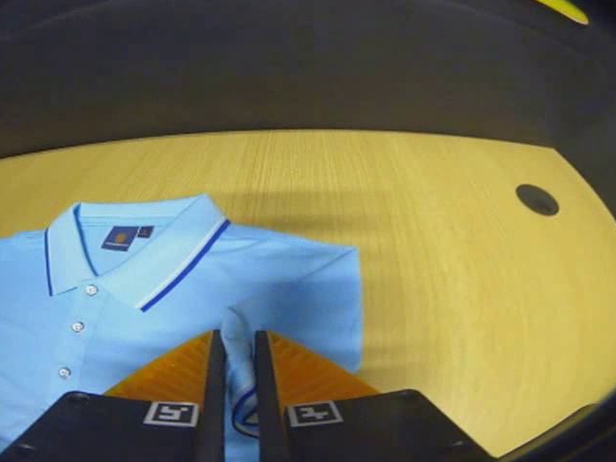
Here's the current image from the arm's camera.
Which one is more in the foreground, the point at (334, 224) or the point at (297, 328)?

The point at (297, 328).

Which one is more in the foreground, the shirt seen at (23, 323) or the point at (351, 180)?

The shirt seen at (23, 323).

Which one is more in the foreground, the point at (52, 318) or the point at (186, 137)?

The point at (52, 318).

